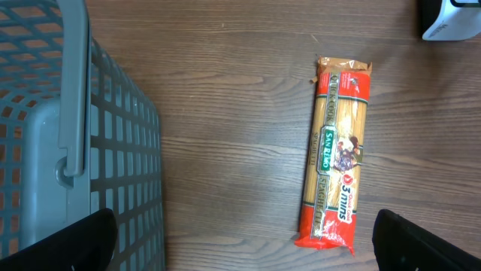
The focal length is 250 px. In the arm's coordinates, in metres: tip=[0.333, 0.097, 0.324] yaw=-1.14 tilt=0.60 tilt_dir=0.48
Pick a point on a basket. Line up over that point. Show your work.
Basket: at (80, 127)
Spot straight below the gripper: (247, 182)
Offset right in the picture ≈ -0.113 m
Offset up in the picture ≈ 0.047 m
Picture right, in the arm's axes = (cos(yaw), sin(yaw)) = (cos(-1.14), sin(-1.14)) = (0.418, -0.909)
Picture up, in the arm's axes = (-sin(yaw), cos(yaw)) = (0.909, 0.418)
Move = offset right · picture right + offset up · picture up = -0.113 · (0.418, -0.909) + 0.047 · (0.909, 0.418) = (-0.005, 0.122) m
New position = tip + move = (0.333, 0.097) + (-0.005, 0.122) = (0.328, 0.219) m
Distance to move = √((-0.005)² + 0.122²) = 0.122 m
Lined up to begin with (within 0.02 m)? 0.122 ≥ 0.02, so no
